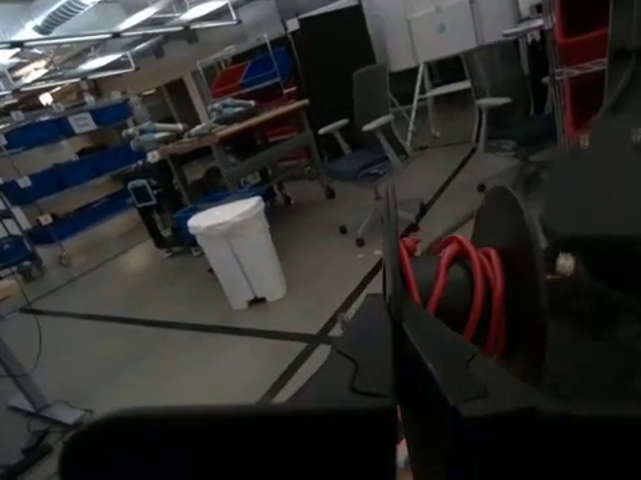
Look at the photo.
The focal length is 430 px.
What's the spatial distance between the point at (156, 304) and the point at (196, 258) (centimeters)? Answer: 74.3
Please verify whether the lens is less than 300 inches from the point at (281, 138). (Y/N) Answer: Y.
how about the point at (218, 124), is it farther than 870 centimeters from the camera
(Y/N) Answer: N.
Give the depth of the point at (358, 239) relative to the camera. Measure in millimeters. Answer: 3110
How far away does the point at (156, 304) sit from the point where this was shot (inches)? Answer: 128.5
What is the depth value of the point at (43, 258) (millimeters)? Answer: 4814
